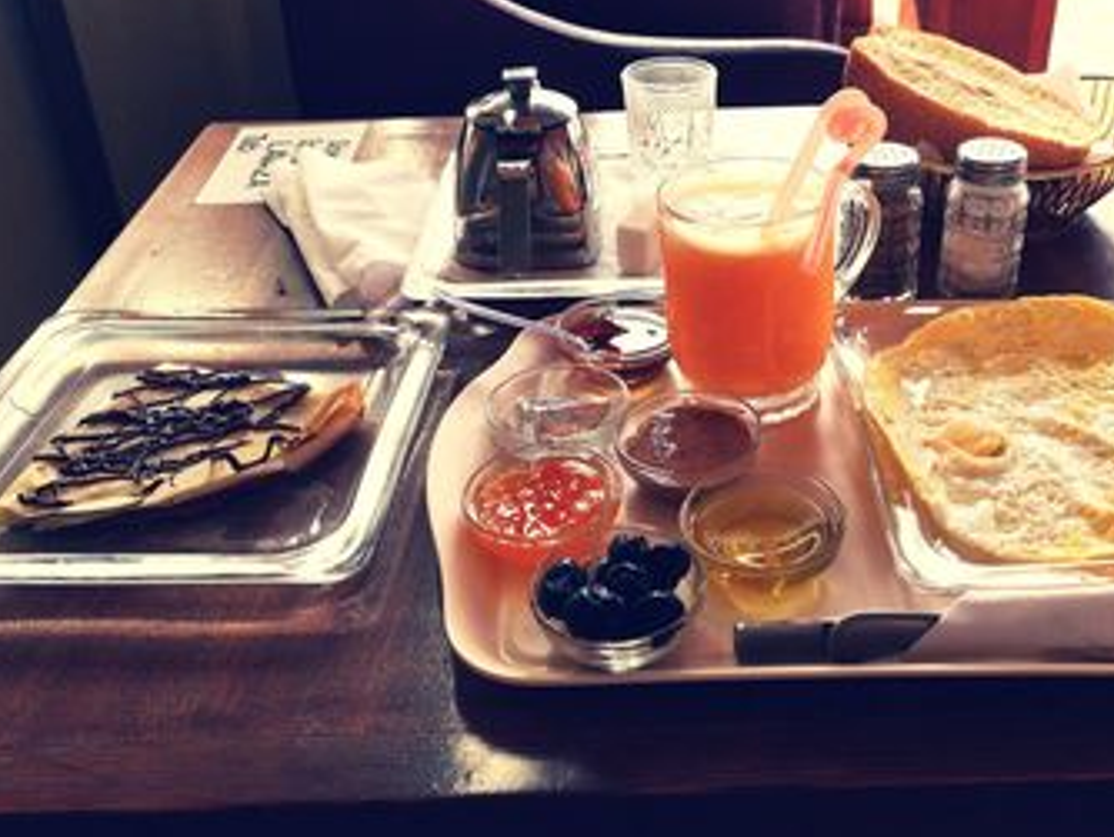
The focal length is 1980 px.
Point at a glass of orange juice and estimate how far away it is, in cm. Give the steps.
Pixel: (755, 278)
Edge pixels: (755, 161), (765, 421)
Size in pixels = √((765 - 755)² + (421 - 161)²) = 260 px
Actual size ≈ 12.0 cm
Distance from the camera = focal length × actual size / size in pixels = 1980 × 12.0 / 260 = 91.4 cm
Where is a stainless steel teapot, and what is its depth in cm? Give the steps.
Pixel: (525, 181)
Edge pixels: (518, 68), (531, 268)
Size in pixels = √((531 - 518)² + (268 - 68)²) = 200 px
Actual size ≈ 10.5 cm
Distance from the camera = focal length × actual size / size in pixels = 1980 × 10.5 / 200 = 104.0 cm
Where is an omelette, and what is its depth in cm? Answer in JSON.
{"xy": [1102, 441], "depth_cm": 86.7}
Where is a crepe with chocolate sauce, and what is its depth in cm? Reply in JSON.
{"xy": [178, 445], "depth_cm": 88.2}
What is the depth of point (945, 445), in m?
0.865
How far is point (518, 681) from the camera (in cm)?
75.5
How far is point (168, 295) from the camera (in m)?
1.035
